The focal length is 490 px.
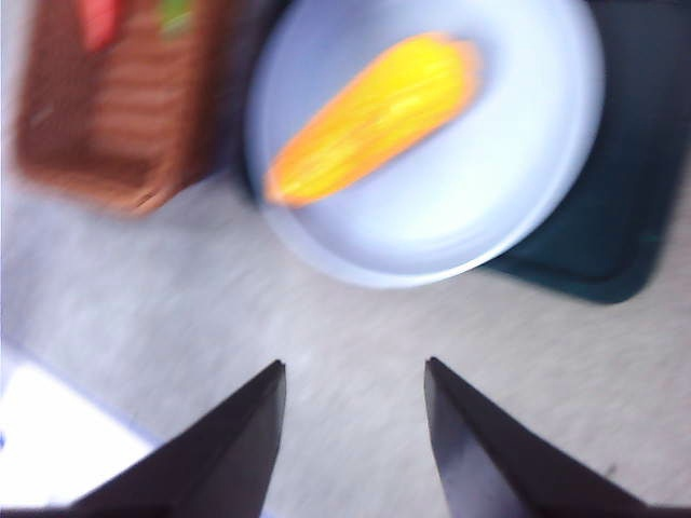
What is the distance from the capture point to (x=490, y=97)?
0.894 feet

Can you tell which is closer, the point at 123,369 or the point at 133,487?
the point at 133,487

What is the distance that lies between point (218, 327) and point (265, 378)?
0.895 ft

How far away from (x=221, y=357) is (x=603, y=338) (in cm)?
25.5

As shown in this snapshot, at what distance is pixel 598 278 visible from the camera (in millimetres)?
247

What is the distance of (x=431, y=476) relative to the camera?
0.28 metres

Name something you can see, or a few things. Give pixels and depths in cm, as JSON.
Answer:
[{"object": "basket", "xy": [120, 107], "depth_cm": 42.1}]

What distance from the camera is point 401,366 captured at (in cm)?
29.8

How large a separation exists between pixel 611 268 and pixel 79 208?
0.44 meters

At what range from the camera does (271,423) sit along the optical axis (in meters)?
0.10

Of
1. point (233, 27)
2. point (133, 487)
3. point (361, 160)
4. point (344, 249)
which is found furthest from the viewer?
point (233, 27)

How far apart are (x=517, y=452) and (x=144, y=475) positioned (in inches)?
2.25

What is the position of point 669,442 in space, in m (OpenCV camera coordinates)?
(0.151, 0.089, 0.232)

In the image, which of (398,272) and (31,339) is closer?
(398,272)

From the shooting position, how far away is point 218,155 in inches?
14.88

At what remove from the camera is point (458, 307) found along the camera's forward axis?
0.932ft

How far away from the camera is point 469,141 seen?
0.909ft

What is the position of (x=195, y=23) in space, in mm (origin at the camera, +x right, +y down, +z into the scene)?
(-100, -149, 310)
